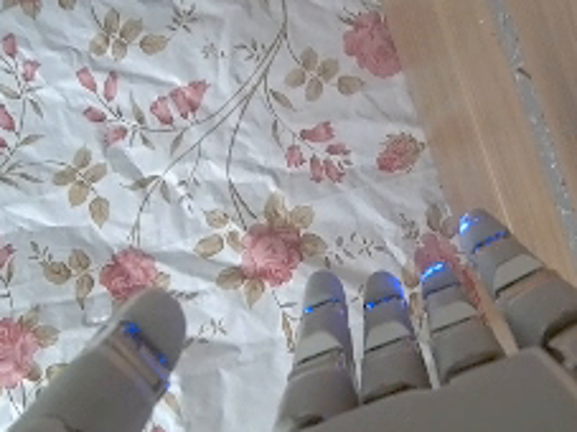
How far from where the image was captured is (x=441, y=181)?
51.1 cm

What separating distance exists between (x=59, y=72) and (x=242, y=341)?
27.6 centimetres

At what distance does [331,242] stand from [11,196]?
285 millimetres

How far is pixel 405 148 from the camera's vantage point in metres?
0.520

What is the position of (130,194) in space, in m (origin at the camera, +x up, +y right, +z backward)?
(0.016, -0.135, -0.532)

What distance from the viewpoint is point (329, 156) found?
1.701 feet

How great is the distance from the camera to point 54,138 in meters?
0.550

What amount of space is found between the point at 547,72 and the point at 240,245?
32.0 cm

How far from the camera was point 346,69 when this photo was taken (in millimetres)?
530

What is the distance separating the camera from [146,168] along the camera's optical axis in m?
0.532

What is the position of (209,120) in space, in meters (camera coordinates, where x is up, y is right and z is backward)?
(0.076, -0.066, -0.529)

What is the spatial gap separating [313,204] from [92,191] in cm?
19.6

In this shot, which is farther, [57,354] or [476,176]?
[57,354]

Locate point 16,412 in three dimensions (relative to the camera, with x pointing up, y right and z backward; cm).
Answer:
(-15.2, -22.2, -49.9)

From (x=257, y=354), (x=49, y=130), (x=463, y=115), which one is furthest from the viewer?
(x=49, y=130)

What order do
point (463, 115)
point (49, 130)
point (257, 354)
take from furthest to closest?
point (49, 130) > point (257, 354) > point (463, 115)

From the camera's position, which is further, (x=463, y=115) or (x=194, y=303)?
(x=194, y=303)

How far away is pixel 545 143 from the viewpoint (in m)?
0.263

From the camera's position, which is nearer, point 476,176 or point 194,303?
point 476,176

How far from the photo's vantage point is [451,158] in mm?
445

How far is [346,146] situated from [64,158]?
252 millimetres

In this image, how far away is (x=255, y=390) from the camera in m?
0.486

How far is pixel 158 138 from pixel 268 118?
98 mm
